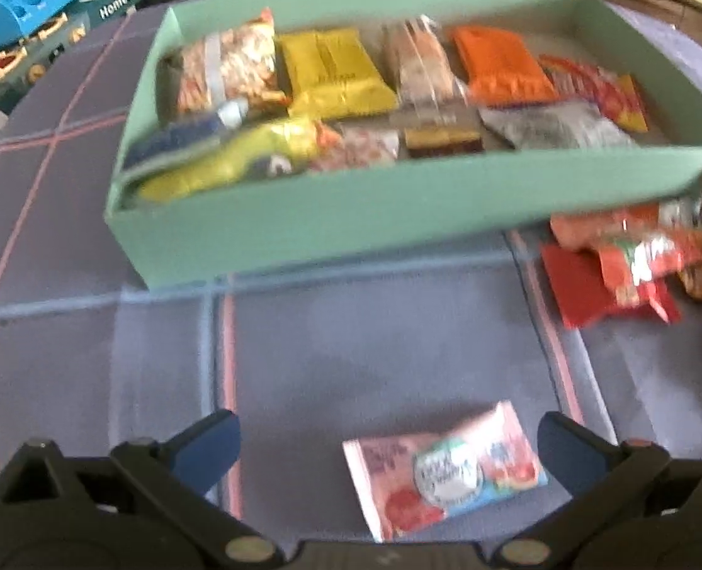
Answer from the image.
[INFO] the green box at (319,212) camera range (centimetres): 21.0
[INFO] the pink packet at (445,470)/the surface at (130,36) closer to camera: pink packet at (445,470)
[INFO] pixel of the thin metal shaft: not visible
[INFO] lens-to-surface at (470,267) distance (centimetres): 23.3
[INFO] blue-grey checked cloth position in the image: (67,288)
